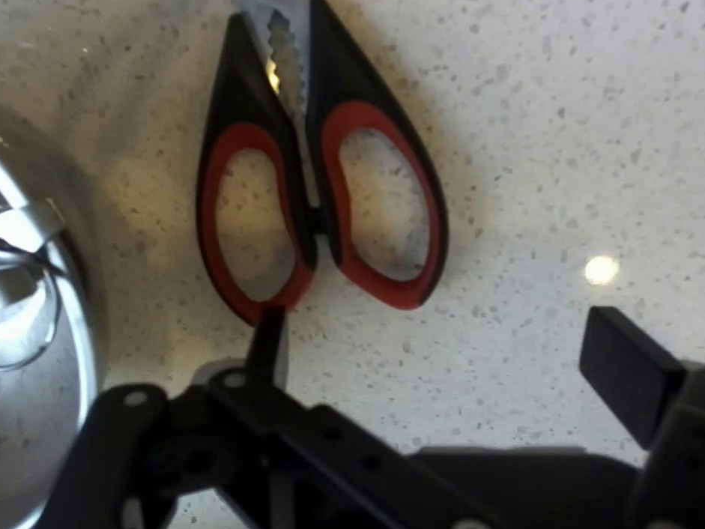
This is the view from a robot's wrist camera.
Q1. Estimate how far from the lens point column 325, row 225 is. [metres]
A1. 0.199 metres or so.

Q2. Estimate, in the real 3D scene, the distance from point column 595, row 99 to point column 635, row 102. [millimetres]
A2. About 13 millimetres apart.

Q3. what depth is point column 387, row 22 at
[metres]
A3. It's roughly 0.183 metres from the lens.

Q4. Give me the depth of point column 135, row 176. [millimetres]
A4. About 205 millimetres.

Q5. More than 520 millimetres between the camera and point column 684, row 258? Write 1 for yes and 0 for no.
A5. 0

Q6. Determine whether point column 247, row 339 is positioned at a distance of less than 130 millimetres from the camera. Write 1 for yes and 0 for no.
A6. 0

